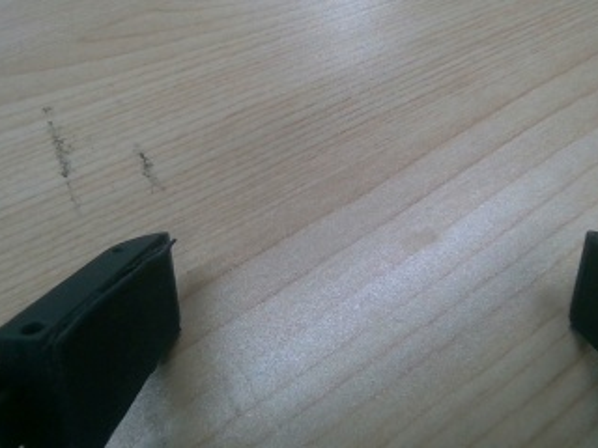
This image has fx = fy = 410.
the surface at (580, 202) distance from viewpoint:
104 millimetres
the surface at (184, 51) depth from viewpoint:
140 millimetres
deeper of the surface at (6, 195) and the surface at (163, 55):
The surface at (163, 55)
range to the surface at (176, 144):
123 millimetres
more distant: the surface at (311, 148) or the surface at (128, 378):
The surface at (311, 148)
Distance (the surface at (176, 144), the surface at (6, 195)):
48 millimetres
